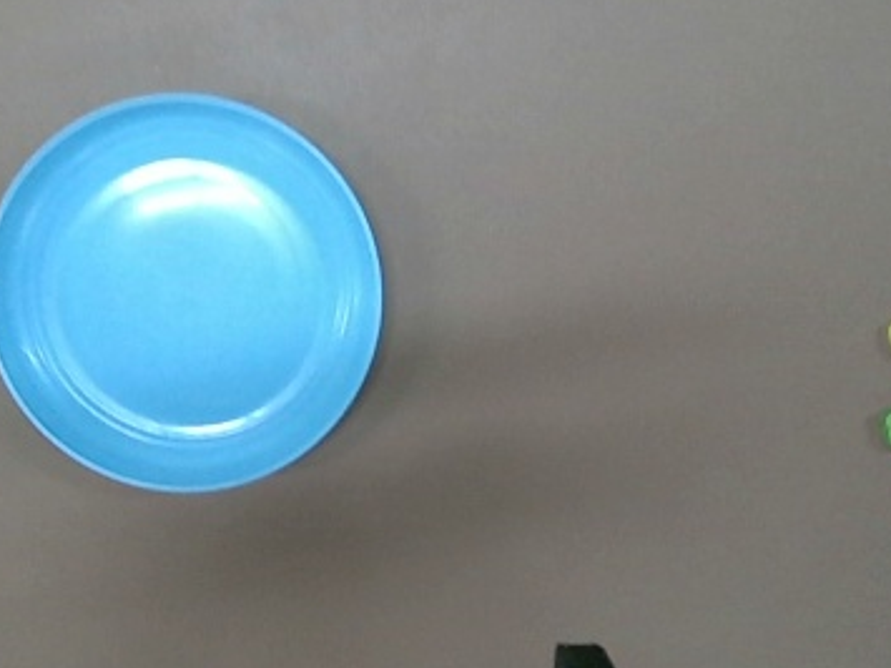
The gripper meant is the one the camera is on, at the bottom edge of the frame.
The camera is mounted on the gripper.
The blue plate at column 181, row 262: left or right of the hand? Confirmed: left.
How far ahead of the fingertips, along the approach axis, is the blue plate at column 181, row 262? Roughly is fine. 34 centimeters or so.
